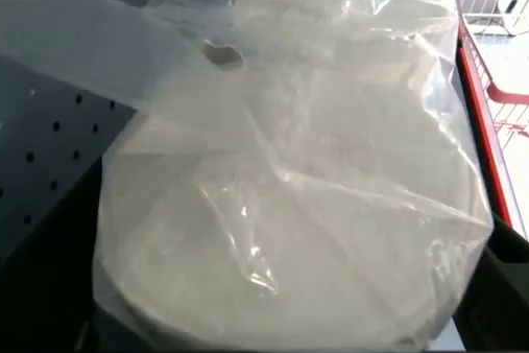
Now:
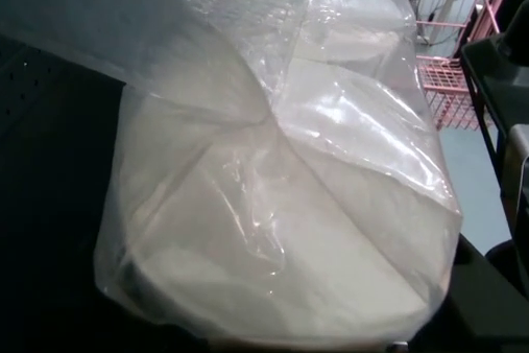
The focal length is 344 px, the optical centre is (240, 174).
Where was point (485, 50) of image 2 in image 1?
out of view
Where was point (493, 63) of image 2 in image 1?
out of view
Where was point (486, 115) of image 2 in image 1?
out of view
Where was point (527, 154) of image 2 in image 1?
out of view
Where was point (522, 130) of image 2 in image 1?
out of view
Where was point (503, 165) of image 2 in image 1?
out of view
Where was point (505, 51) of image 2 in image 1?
out of view
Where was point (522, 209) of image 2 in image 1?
out of view
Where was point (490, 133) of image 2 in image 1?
out of view
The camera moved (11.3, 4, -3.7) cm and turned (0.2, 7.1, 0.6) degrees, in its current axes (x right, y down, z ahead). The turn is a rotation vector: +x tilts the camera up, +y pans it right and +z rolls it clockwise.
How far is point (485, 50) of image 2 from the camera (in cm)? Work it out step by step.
Match in image 1: out of view, so can't triangulate
Depth by eye ≈ 53.0 cm
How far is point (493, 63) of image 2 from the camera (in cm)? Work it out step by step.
Match in image 1: out of view, so can't triangulate
Depth by eye ≈ 50.7 cm
